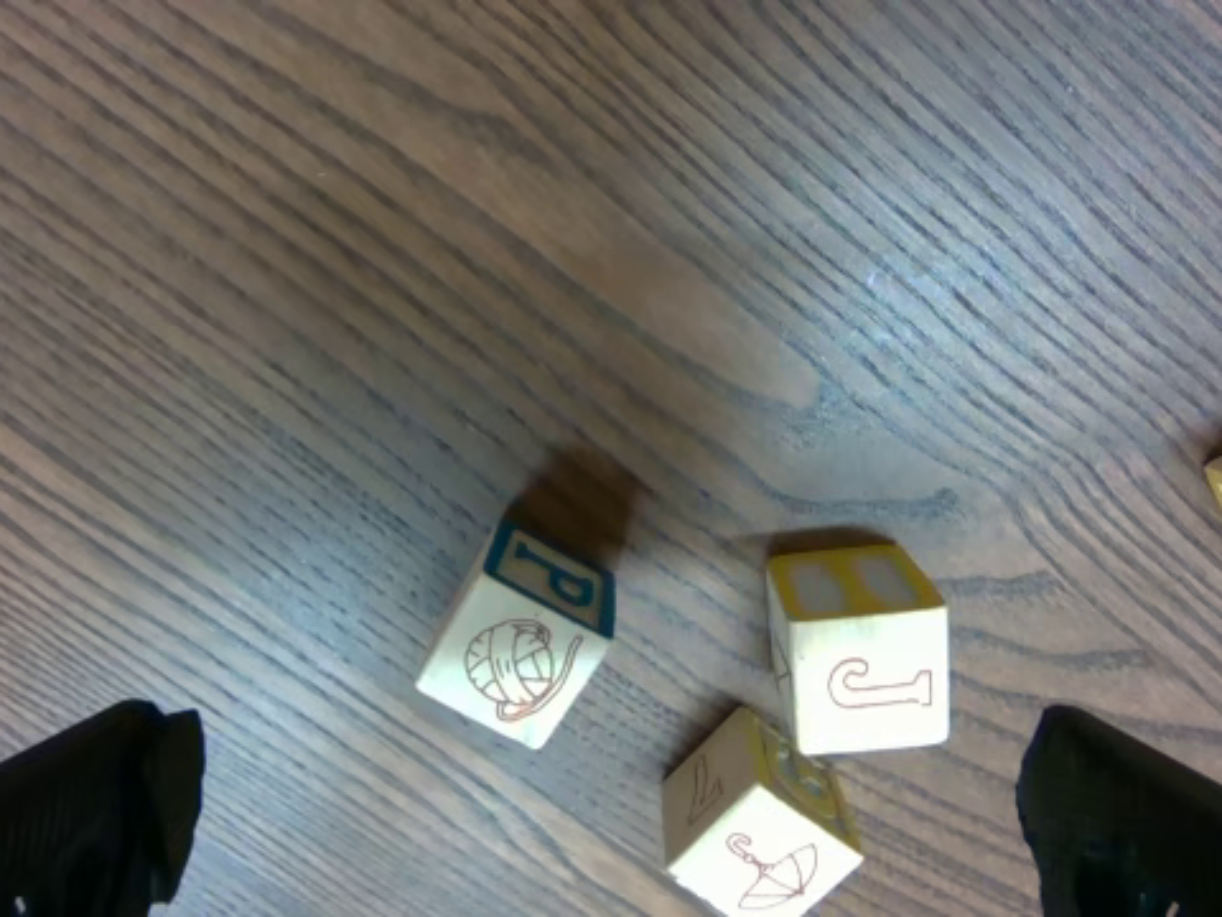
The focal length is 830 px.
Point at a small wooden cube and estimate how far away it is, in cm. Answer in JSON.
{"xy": [856, 602], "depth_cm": 16.1}
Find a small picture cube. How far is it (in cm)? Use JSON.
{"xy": [528, 632], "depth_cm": 16.1}
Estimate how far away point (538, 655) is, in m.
0.16
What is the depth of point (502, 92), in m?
0.16
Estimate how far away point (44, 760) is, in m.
0.08
